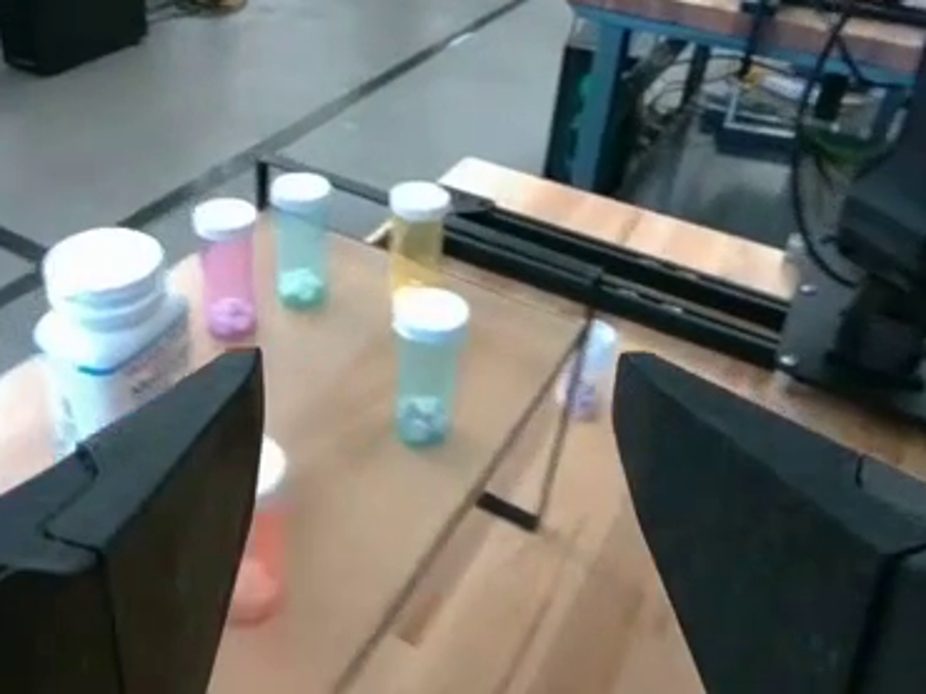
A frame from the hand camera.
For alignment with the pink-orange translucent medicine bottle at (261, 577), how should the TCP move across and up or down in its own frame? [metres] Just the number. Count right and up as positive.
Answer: (-0.047, -0.125)
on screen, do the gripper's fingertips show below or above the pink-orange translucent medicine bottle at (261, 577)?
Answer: above
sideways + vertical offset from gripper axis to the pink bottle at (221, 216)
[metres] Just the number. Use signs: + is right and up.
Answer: (-0.080, -0.052)
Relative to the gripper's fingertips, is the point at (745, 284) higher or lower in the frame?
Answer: higher
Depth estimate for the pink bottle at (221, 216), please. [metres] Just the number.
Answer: 0.354
